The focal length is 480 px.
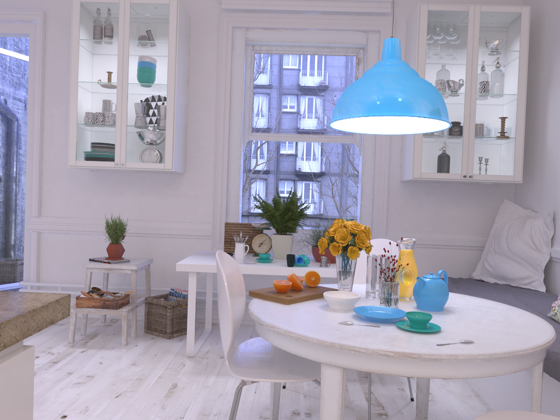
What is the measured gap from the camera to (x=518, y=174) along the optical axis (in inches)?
142

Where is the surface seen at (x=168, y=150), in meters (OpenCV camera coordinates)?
(-0.85, -0.46, 3.69)

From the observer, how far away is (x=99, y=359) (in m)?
3.06

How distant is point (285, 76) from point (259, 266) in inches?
73.9

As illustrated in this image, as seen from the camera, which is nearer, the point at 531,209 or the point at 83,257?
the point at 531,209

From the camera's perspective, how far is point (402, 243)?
2088 millimetres

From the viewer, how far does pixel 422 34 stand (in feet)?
11.8

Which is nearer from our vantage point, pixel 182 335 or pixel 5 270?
pixel 182 335

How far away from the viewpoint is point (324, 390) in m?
1.49

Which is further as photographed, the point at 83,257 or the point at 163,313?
the point at 83,257

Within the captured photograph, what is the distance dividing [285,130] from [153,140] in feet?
3.74

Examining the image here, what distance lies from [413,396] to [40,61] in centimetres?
383

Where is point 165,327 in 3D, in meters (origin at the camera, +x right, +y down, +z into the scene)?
(-0.84, 0.87, 3.56)

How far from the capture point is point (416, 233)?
4.03 metres

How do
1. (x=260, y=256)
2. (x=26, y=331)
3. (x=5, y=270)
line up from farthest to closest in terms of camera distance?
(x=5, y=270), (x=260, y=256), (x=26, y=331)

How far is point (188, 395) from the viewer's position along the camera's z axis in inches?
101

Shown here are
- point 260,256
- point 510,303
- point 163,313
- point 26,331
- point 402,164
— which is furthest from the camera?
point 402,164

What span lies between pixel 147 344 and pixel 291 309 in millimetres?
1905

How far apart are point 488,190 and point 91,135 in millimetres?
3200

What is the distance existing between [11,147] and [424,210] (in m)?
4.09

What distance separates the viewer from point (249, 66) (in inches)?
165

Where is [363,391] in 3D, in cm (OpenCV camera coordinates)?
(46, 101, 269)

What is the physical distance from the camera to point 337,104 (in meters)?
2.23
